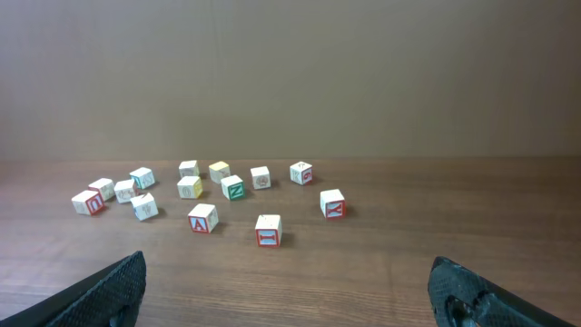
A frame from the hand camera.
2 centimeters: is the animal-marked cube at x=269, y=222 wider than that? yep
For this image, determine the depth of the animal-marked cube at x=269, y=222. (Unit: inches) about 15.1 inches
